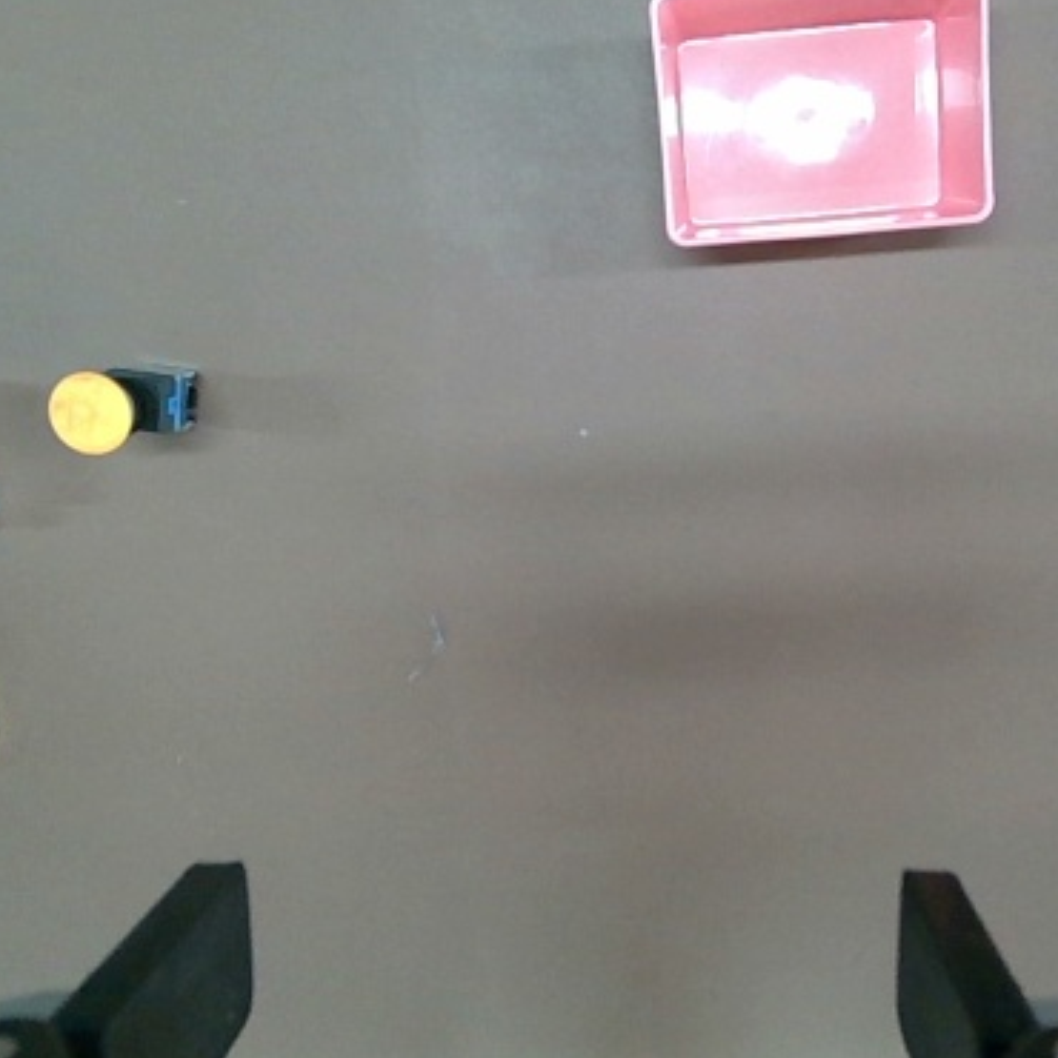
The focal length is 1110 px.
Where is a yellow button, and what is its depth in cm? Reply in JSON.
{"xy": [90, 407], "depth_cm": 51.4}
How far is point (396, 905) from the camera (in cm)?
64.9
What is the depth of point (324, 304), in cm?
57.7
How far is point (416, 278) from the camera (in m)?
0.572
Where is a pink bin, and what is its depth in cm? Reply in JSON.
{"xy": [819, 98], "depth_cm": 54.3}
